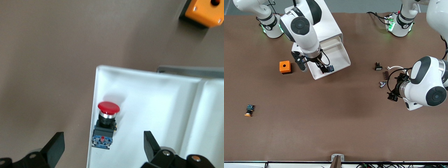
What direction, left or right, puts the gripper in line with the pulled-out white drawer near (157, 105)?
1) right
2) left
1) right

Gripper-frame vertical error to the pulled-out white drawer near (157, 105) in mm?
up: 11 mm

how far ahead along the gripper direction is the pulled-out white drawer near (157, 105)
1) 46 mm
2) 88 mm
2) 88 mm

